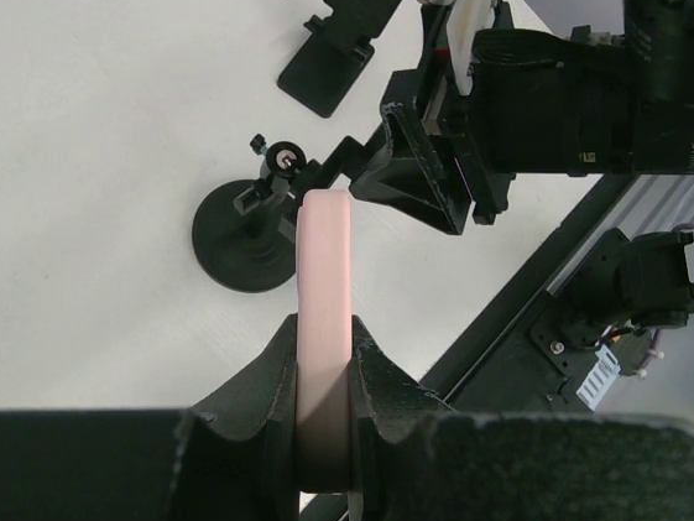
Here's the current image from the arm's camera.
Let me know the depth of the surface at (444, 334).
roughly 513 millimeters

Point to the stand, then give the depth in millimeters.
(248, 230), 452 millimeters

Tell me the distance from the camera to the surface at (219, 168).
roughly 481 millimeters

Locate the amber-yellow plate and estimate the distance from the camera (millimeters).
not in the image

